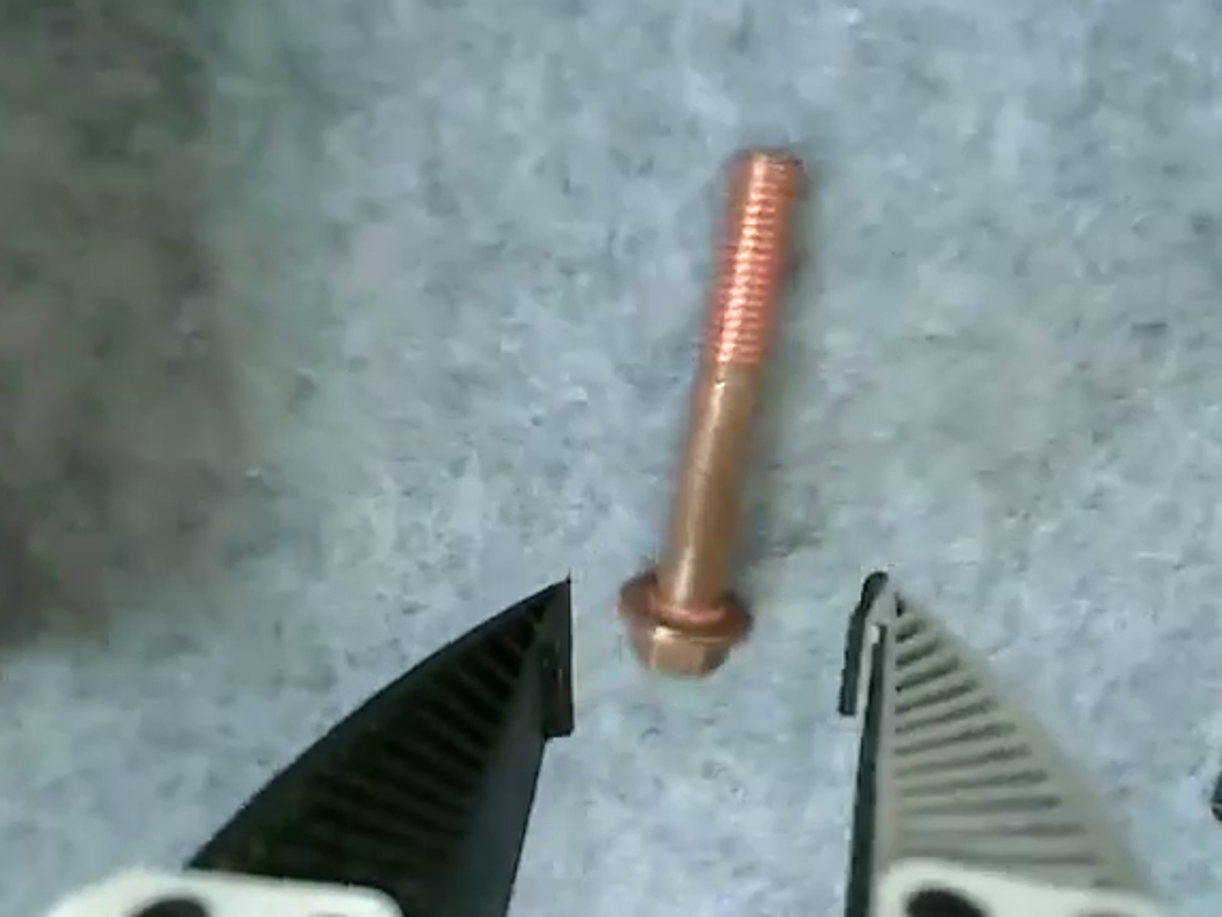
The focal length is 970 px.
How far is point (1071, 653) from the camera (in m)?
0.16
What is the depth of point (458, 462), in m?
0.13
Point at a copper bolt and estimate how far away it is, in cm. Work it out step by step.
Position in the image: (712, 411)
Opposite edges: (677, 672), (744, 152)
Span in pixels = sqrt((744 - 677)^2 + (672 - 152)^2) = 524 px
Actual span ≈ 7.2 cm
Distance = focal length * actual span / span in pixels = 970 * 7.2 / 524 = 13.3 cm
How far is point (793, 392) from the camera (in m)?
0.13
